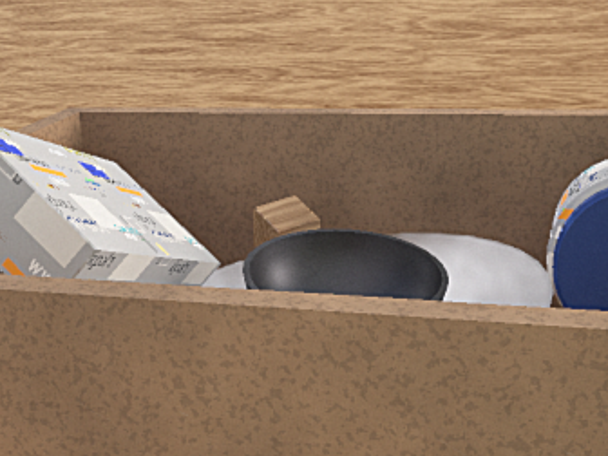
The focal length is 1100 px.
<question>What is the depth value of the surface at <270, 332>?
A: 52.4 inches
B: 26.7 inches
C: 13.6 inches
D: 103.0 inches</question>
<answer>C</answer>
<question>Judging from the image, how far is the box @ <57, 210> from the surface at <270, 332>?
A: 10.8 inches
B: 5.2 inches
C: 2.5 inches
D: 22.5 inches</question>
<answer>B</answer>
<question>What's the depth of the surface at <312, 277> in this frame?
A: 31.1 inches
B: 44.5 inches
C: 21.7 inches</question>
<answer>C</answer>
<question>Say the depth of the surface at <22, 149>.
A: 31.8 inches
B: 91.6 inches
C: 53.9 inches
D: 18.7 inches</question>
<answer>D</answer>
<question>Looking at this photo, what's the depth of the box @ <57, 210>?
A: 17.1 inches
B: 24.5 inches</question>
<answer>A</answer>
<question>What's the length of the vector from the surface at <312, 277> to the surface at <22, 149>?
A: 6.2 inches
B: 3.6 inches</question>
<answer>A</answer>
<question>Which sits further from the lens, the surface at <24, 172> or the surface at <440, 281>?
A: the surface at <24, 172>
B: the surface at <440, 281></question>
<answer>B</answer>
